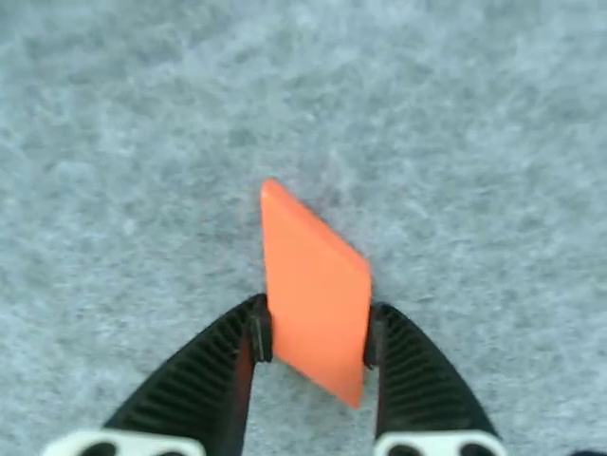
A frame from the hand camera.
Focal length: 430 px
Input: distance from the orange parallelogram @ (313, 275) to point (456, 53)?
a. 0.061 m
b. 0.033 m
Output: a. 0.061 m
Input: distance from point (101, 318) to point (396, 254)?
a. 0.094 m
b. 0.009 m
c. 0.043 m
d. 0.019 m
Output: a. 0.094 m
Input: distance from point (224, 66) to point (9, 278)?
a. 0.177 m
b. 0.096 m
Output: b. 0.096 m
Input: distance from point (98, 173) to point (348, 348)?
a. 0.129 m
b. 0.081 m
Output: b. 0.081 m
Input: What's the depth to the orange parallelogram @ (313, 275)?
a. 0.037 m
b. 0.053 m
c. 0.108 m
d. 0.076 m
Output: c. 0.108 m
